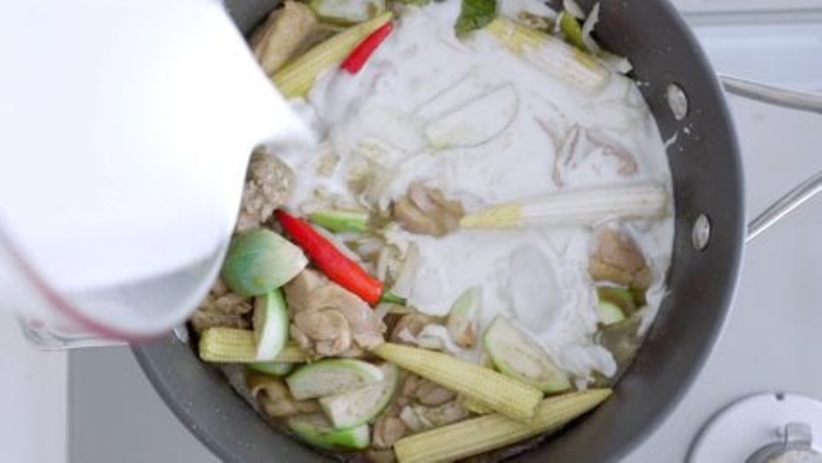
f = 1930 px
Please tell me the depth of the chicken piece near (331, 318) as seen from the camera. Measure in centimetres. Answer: 87.1
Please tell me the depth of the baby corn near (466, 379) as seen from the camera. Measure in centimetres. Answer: 88.2
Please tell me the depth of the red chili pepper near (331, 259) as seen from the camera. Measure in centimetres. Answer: 89.4
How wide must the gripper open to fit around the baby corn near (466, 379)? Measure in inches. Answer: 0.6
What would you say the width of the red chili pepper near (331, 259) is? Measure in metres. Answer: 0.013
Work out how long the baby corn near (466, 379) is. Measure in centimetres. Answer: 7.8
